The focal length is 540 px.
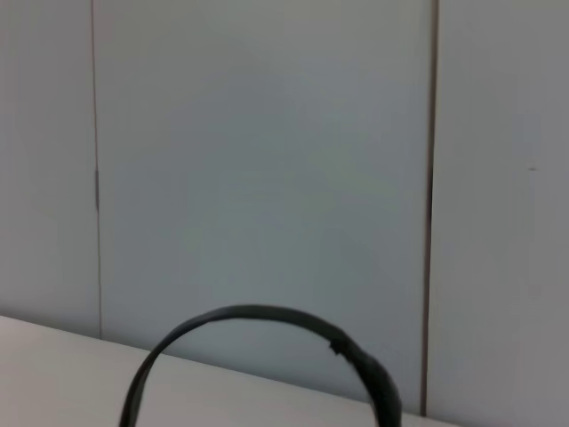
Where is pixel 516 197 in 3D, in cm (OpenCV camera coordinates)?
(17.6, -1.4, 42.3)

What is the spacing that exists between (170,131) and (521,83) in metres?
0.34

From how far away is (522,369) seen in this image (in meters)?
0.43

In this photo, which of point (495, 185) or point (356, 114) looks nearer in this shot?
point (495, 185)

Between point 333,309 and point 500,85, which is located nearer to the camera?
point 500,85

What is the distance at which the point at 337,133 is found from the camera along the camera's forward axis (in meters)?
0.49

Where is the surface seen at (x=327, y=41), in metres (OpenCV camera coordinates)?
(0.033, -0.155, 0.483)

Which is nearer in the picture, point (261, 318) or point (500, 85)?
point (500, 85)

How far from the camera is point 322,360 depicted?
1.702 ft

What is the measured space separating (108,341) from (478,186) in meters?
0.46

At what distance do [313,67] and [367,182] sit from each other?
117 millimetres

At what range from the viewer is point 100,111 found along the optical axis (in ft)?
2.04

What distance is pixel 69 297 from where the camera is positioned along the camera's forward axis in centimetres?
67.7

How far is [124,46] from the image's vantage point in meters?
0.59

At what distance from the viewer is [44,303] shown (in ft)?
2.30

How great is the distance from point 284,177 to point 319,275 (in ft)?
0.33

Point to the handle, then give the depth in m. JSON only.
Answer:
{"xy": [259, 313], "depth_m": 0.548}

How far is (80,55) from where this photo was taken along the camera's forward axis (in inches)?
24.61
